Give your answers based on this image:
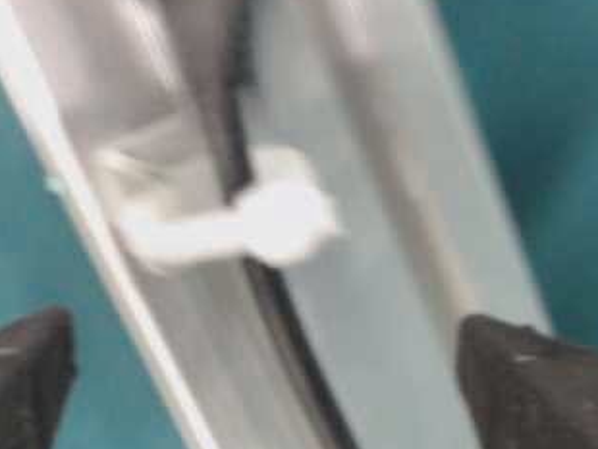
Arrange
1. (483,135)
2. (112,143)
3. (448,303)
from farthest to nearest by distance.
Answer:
1. (483,135)
2. (448,303)
3. (112,143)

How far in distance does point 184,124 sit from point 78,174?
18 millimetres

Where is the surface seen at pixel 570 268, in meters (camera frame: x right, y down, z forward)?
(0.052, 0.009, 0.241)

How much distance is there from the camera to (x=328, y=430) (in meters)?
0.175

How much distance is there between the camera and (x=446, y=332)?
8.04 inches

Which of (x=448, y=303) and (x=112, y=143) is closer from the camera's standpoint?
(x=112, y=143)

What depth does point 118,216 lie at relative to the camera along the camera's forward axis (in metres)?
0.179

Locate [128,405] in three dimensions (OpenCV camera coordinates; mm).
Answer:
(-30, 32, 218)

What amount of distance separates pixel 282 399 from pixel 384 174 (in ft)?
0.128

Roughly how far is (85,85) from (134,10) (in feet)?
0.045

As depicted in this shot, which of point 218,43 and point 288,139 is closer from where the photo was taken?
point 218,43

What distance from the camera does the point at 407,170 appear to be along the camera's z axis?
19.7cm

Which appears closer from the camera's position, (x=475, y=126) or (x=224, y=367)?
(x=224, y=367)

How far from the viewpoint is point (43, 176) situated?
8.10 inches

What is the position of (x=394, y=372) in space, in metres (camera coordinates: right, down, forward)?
(0.015, 0.024, 0.203)

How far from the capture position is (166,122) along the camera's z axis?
0.609ft

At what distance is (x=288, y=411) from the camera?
198 millimetres

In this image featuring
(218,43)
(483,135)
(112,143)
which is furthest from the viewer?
(483,135)

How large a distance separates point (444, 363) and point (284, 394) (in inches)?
1.08

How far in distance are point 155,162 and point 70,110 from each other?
14 mm

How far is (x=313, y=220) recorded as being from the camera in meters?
0.153

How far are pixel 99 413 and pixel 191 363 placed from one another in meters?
0.035

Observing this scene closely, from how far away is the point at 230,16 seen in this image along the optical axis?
0.511ft
